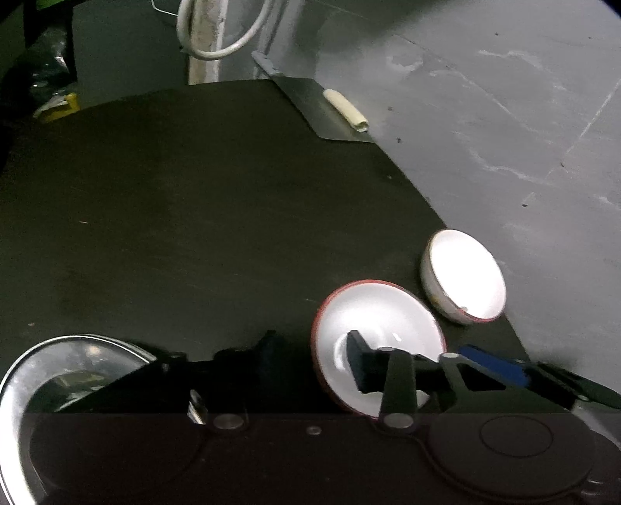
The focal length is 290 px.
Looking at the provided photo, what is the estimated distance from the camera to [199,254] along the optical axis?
20.5cm

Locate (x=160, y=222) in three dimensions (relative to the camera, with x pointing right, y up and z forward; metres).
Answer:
(-0.124, 0.036, 0.210)

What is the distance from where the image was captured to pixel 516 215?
0.741ft

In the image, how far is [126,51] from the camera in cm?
57.9

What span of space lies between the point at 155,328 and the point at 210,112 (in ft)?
0.89

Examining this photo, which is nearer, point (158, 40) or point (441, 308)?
point (441, 308)

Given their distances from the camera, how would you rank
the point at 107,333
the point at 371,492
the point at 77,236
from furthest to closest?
the point at 77,236 → the point at 107,333 → the point at 371,492

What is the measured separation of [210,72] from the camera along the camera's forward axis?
535mm

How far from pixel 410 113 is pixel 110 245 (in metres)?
0.33

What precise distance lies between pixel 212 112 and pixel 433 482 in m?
0.38

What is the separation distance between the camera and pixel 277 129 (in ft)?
1.03

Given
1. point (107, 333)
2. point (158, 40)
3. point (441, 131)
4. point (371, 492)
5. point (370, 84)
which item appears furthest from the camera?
point (158, 40)

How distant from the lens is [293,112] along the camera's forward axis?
0.34 metres

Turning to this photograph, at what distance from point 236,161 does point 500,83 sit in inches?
10.68

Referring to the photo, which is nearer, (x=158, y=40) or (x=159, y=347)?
(x=159, y=347)

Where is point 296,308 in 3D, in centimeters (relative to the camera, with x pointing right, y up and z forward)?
(-1.2, -2.9, 20.4)

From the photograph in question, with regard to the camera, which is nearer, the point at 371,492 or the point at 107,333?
the point at 371,492

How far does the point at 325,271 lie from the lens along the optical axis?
227 mm

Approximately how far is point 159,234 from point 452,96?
30.6cm

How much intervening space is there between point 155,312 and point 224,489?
0.16 meters

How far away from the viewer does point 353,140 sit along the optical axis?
33.9cm

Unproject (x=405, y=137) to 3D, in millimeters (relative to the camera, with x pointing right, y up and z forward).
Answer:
(110, 156, 311)

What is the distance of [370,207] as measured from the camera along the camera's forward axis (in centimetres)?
28.0
